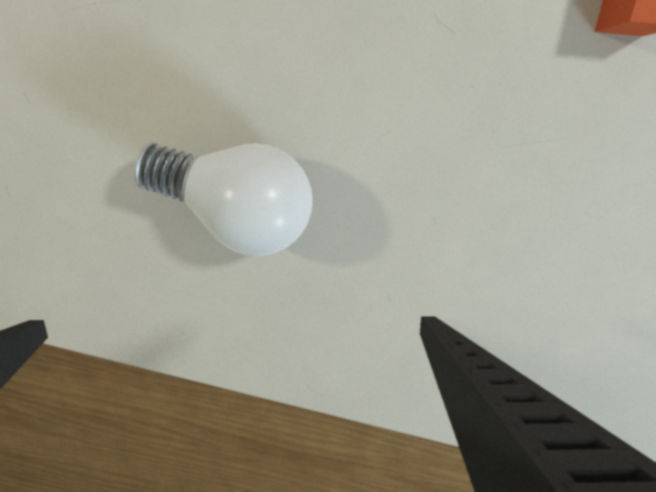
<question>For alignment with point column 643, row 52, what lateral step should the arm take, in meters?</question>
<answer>I'd say 0.201 m right.</answer>
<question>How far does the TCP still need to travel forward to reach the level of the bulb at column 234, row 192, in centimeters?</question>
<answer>Looks like 7.6 cm.</answer>
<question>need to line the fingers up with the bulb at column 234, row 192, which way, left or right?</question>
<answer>Left, no doubt.</answer>
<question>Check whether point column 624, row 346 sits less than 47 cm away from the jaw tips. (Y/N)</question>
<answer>Y</answer>
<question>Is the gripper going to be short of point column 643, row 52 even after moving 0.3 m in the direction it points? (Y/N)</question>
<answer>N</answer>
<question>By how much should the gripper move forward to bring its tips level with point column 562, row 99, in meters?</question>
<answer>I'd say 0.128 m.</answer>
